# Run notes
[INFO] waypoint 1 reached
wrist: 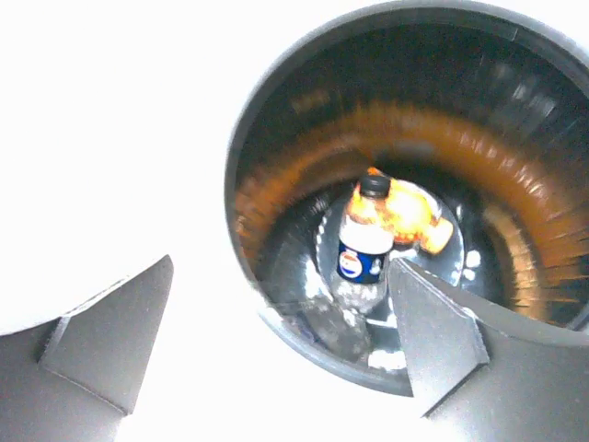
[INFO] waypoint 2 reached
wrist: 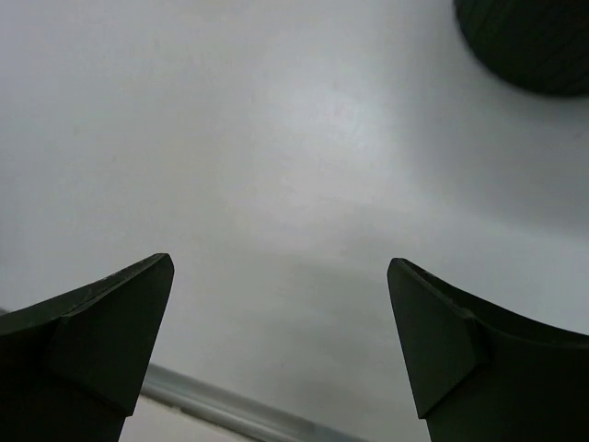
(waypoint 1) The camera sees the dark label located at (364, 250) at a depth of 36.3 cm.
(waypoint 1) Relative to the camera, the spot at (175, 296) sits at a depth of 50.8 cm.
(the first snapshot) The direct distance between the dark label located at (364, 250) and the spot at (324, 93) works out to 15.7 cm.
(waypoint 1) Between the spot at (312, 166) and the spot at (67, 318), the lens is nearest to the spot at (67, 318).
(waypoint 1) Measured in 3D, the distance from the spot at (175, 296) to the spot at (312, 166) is 27.8 cm.
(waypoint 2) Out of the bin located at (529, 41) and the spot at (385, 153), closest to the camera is the bin located at (529, 41).
